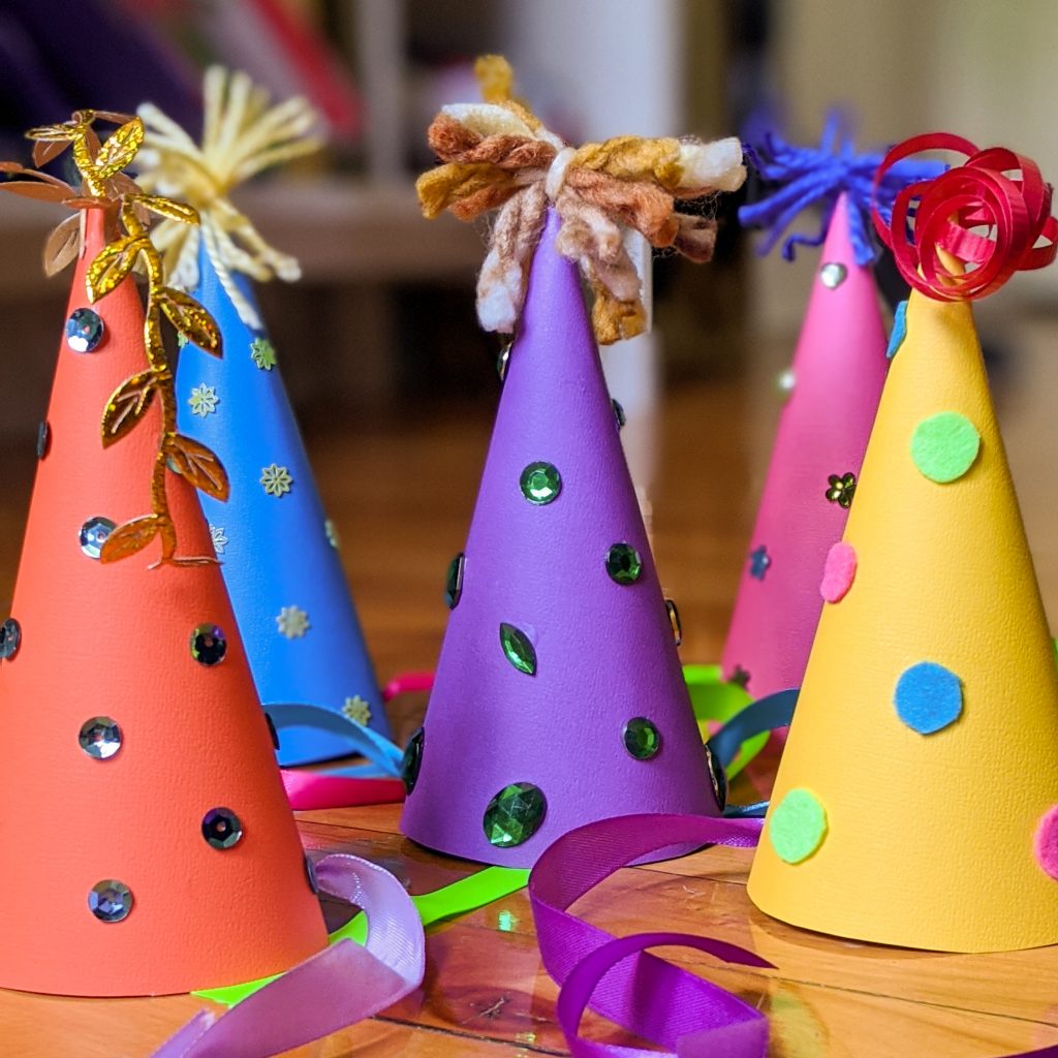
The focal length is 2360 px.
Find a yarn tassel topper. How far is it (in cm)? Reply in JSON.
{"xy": [578, 194], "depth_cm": 50.4}
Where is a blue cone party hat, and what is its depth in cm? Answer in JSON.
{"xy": [261, 438], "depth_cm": 58.8}
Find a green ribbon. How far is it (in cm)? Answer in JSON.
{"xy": [425, 905], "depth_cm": 48.6}
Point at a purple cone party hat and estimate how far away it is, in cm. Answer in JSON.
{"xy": [560, 501], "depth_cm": 51.2}
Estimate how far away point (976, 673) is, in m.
0.464
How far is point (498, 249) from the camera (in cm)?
50.7
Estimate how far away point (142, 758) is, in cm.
45.1
